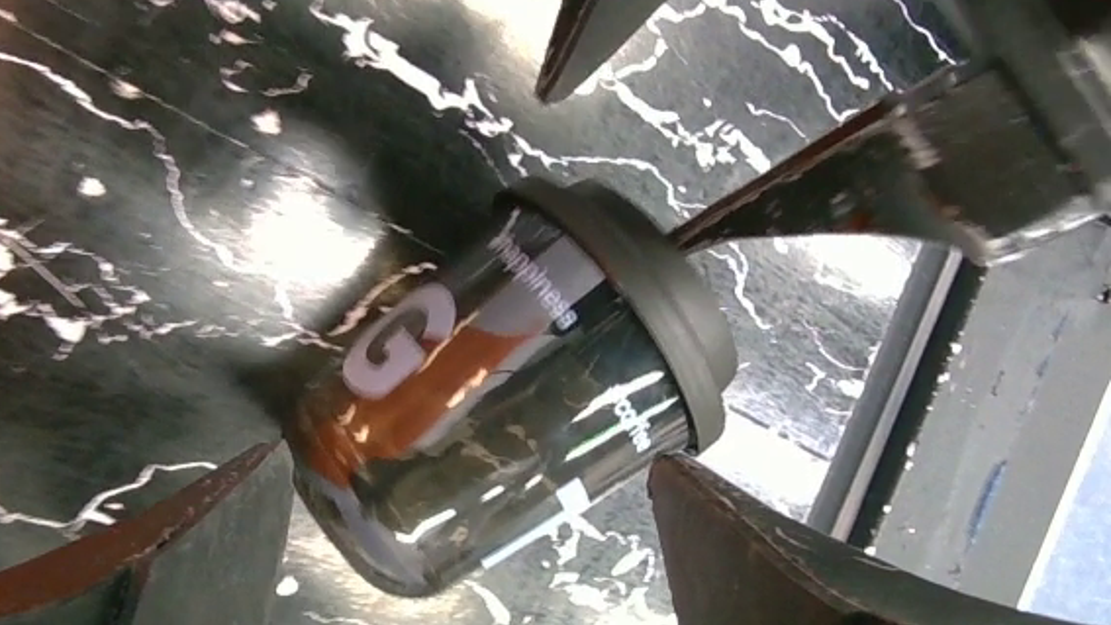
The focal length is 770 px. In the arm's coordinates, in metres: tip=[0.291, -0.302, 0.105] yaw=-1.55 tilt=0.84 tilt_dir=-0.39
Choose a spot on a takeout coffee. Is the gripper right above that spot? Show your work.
Takeout coffee: at (506, 392)
Where the gripper would land: (433, 444)
Offset right in the picture ≈ 0.015 m
Offset up in the picture ≈ 0.012 m
Picture right, in the arm's axes = (cos(yaw), sin(yaw)) = (cos(-1.55), sin(-1.55)) = (0.021, -1.000)
Picture up, in the arm's axes = (-sin(yaw), cos(yaw)) = (1.000, 0.021)
Move = offset right * picture right + offset up * picture up = 0.015 * (0.021, -1.000) + 0.012 * (1.000, 0.021) = (0.012, -0.015) m
Goal = tip + move = (0.291, -0.302) + (0.012, -0.015) = (0.303, -0.317) m
Length of the move = sqrt(0.012^2 + (-0.015)^2) = 0.019 m
Lined up (within 0.02 m)? 0.019 < 0.02, so yes
